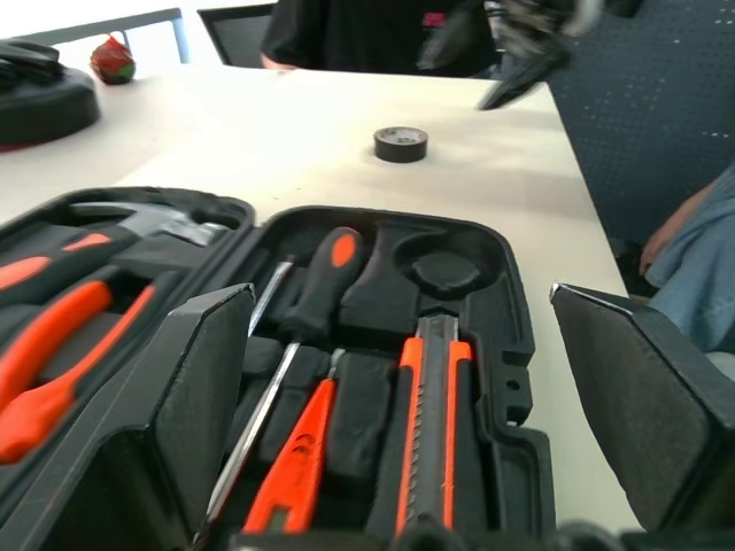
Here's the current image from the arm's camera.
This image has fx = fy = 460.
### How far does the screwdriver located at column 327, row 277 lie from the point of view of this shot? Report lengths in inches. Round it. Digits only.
9

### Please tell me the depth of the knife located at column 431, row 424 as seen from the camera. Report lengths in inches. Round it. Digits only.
6

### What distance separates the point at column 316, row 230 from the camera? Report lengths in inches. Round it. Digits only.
11

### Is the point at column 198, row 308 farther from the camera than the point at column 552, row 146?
No.

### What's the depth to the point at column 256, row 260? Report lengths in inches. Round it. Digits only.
10

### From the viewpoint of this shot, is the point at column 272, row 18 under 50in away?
Yes.

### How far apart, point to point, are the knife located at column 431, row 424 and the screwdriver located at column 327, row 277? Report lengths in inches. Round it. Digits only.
4

